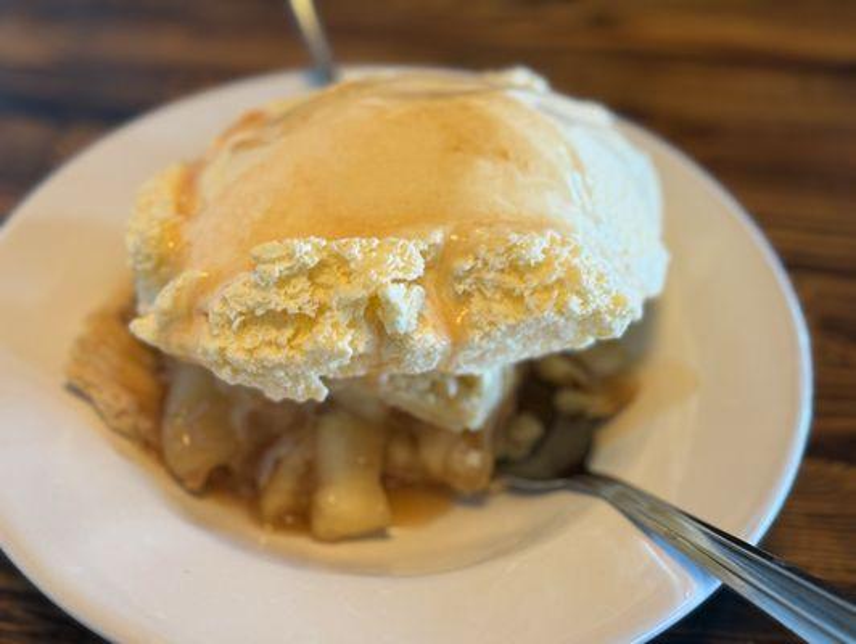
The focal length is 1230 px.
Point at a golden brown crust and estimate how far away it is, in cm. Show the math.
Pixel: (118, 372)
Opposite edges: (97, 309), (148, 445)
Size in pixels = sqrt((148 - 97)**2 + (445 - 309)**2) = 145 px
Actual size ~ 3.7 cm
Depth = focal length * actual size / size in pixels = 1230 * 3.7 / 145 = 31.4 cm
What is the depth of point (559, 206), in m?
0.289
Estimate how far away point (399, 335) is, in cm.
26.9
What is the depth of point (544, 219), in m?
0.284
